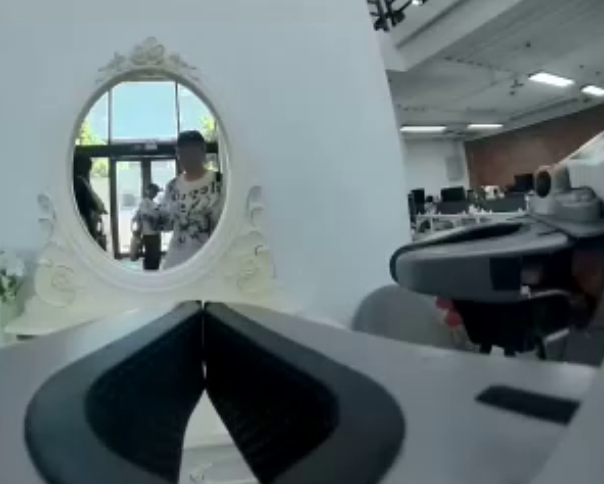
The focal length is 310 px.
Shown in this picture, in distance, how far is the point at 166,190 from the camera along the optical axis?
811 millimetres

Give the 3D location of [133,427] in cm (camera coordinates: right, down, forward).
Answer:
(-4.0, 5.2, 7.2)

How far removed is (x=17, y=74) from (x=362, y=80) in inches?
47.07

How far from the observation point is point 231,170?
83.2 cm

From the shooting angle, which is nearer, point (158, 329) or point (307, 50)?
point (158, 329)

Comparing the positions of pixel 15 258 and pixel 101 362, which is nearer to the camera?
pixel 101 362

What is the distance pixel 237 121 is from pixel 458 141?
6.574 m

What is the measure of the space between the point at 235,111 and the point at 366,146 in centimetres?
50.3

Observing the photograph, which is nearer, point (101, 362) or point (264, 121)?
point (101, 362)

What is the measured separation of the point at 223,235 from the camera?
844mm

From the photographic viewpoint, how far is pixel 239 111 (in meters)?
0.836

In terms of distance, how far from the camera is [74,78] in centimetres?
62.0

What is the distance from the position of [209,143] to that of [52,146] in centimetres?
45.9

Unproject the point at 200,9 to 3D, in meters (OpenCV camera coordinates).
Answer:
(-0.288, -0.743, 0.766)

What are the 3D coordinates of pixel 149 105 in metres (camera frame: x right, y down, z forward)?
(-0.431, -0.389, 0.754)

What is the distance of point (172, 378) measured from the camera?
92 millimetres

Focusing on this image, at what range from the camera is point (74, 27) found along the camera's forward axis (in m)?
0.589

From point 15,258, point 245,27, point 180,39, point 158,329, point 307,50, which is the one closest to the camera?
point 158,329

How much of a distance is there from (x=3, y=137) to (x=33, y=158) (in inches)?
4.59

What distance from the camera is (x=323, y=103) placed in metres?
0.999

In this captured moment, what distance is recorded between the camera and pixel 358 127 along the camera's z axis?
1080 mm

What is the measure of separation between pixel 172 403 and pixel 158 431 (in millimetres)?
10

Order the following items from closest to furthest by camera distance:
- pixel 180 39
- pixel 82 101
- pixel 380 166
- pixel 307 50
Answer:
pixel 82 101, pixel 180 39, pixel 307 50, pixel 380 166
